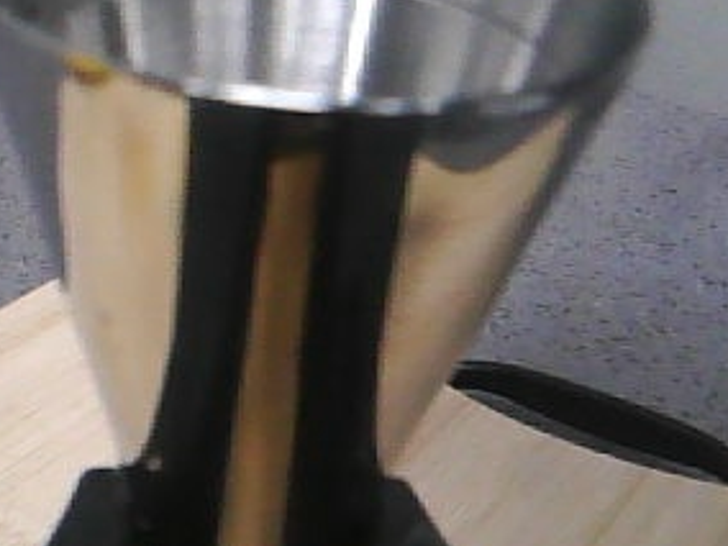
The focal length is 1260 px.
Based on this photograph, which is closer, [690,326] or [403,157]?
[403,157]

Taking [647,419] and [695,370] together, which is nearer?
[647,419]

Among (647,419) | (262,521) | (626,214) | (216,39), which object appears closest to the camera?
(262,521)

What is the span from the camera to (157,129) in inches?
2.75

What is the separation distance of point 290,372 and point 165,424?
12mm

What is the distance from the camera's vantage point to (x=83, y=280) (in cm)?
8.5

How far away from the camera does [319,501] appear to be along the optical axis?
0.304ft

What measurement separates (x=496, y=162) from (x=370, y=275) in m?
0.010

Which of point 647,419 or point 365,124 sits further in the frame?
point 647,419

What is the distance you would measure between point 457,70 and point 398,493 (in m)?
0.037

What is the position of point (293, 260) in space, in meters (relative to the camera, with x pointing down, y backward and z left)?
(-0.001, -0.075, 0.004)

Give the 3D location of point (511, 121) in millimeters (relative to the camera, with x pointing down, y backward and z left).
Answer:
(-9, -72, -8)

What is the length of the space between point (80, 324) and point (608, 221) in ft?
1.106

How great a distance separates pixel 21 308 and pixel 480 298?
0.248m

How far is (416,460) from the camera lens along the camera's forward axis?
26.5cm

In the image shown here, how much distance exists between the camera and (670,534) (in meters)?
0.249

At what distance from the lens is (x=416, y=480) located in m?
0.260

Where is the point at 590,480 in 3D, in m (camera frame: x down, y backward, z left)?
(0.042, -0.263, -0.045)

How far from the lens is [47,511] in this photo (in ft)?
0.810

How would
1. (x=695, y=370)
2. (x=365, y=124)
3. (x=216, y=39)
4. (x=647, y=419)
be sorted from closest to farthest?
(x=365, y=124) → (x=216, y=39) → (x=647, y=419) → (x=695, y=370)

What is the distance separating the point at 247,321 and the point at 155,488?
0.87 inches

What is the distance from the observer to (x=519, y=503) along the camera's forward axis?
0.839 feet

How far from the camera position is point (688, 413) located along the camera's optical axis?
12.57 inches
